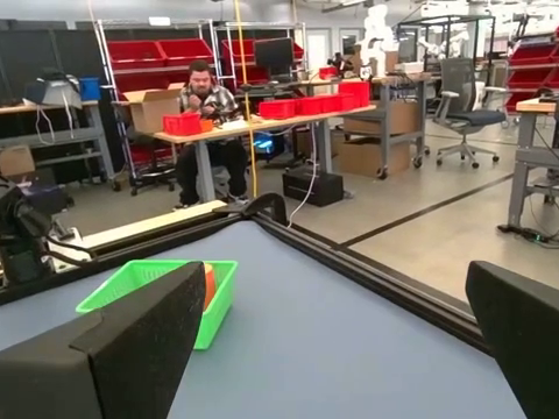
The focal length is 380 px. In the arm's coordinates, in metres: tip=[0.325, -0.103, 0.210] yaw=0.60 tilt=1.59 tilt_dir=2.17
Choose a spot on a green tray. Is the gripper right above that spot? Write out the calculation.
Green tray: pixel (220, 303)
Going straight down, the gripper lands: below the image
Error right in the image ~ -0.118 m
Error up in the image ~ 0.266 m
Image right, in the arm's axes = (cos(yaw), sin(yaw)) = (cos(0.60), sin(0.60)) = (0.825, 0.565)
Image up, in the arm's axes = (-sin(yaw), cos(yaw)) = (-0.565, 0.825)
Move = error right * image right + error up * image up = -0.118 * (0.825, 0.565) + 0.266 * (-0.565, 0.825) = (-0.248, 0.153) m
New position = tip + move = (0.325, -0.103) + (-0.248, 0.153) = (0.077, 0.050) m
Length of the move = sqrt((-0.248)**2 + 0.153**2) = 0.291 m
Lined up (within 0.02 m)? 0.291 >= 0.02, so no
